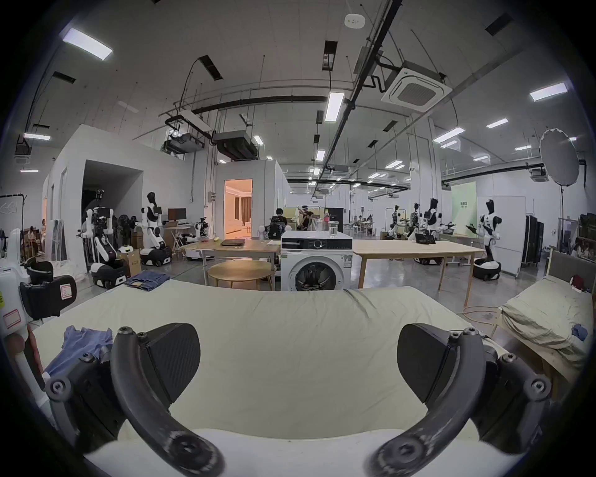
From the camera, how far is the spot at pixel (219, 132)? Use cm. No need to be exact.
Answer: ~540 centimetres.
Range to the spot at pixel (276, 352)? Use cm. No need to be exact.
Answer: ~50 centimetres.
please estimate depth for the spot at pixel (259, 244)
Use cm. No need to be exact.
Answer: ~171 centimetres.
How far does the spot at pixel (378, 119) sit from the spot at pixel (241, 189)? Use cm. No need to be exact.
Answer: ~630 centimetres.
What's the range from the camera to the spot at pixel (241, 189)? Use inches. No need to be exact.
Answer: ~252 inches.
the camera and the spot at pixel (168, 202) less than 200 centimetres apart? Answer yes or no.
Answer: No.
